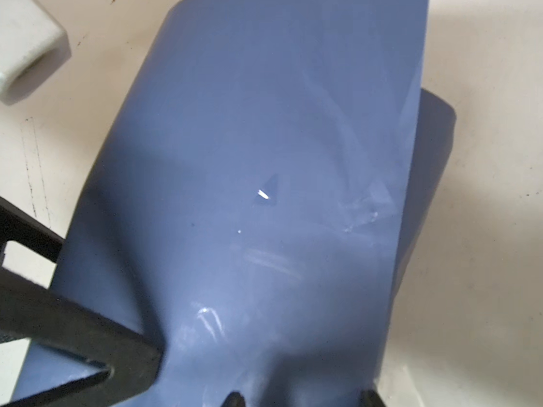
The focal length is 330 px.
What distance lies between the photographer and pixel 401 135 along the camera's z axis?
9.6cm

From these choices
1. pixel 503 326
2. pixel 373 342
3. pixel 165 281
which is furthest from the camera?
pixel 503 326

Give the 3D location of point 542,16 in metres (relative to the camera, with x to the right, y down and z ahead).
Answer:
(0.149, -0.096, 0.171)

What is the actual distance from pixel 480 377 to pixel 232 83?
0.540 ft

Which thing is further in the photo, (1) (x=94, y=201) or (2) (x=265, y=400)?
(1) (x=94, y=201)

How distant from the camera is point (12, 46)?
111 mm

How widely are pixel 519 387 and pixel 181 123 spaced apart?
0.183 metres

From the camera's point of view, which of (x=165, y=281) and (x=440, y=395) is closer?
(x=165, y=281)

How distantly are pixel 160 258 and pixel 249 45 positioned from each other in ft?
0.257

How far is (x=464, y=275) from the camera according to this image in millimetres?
154

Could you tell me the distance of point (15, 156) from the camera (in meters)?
0.271

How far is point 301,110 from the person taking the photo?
0.360 ft

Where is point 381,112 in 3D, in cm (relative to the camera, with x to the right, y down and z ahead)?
(3.4, -2.6, 9.9)

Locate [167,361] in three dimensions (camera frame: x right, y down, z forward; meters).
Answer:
(-0.036, 0.052, 0.115)

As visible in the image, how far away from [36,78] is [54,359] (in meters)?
0.100

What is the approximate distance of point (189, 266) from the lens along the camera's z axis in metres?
0.117

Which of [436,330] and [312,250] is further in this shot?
[436,330]

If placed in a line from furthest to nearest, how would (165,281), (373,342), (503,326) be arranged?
(503,326) → (165,281) → (373,342)

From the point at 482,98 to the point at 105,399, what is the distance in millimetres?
213

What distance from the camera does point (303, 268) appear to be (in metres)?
0.104

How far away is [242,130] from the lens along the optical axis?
0.116 m

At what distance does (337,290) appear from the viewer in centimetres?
9.9

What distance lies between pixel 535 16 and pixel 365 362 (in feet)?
0.657
